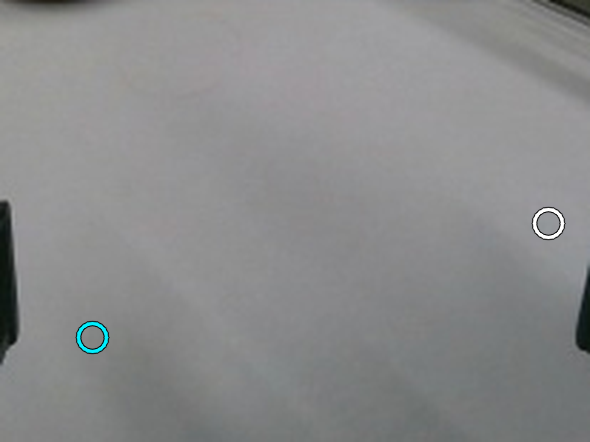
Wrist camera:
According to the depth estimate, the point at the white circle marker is 15.3 centimetres from the camera.
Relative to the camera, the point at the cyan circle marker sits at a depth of 13.7 centimetres.
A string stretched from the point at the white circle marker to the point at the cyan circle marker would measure 10.9 centimetres.
